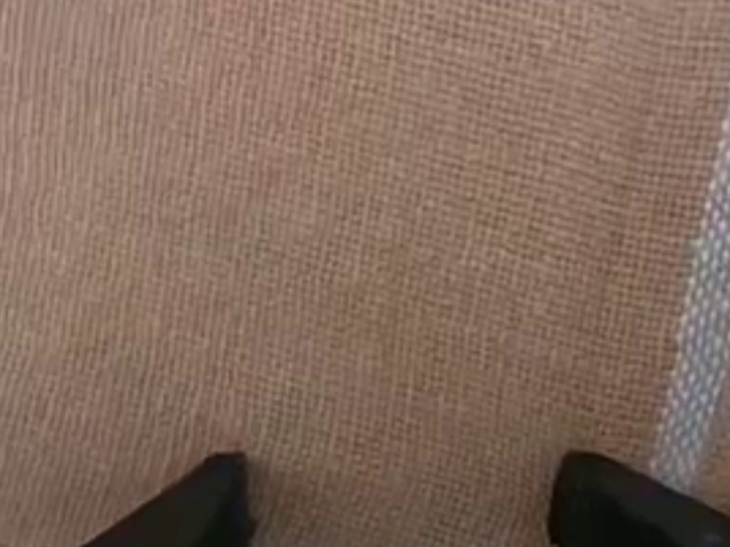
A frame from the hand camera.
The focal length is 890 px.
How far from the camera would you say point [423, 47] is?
4.3 inches
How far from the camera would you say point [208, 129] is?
4.3 inches
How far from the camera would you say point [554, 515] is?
4.3 inches
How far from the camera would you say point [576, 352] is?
4.3 inches
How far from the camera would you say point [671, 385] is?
4.2 inches
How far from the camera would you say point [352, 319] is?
4.3 inches
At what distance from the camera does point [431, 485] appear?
4.3 inches
